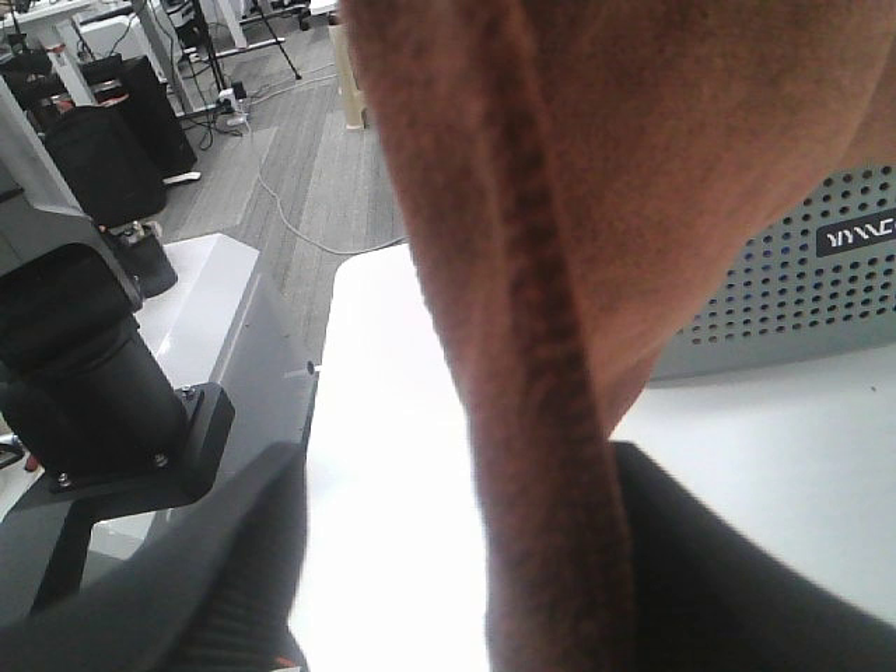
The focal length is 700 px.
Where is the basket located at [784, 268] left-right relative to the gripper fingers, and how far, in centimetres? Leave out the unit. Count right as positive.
20.9

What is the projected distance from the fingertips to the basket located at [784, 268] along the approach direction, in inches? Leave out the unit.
11.8

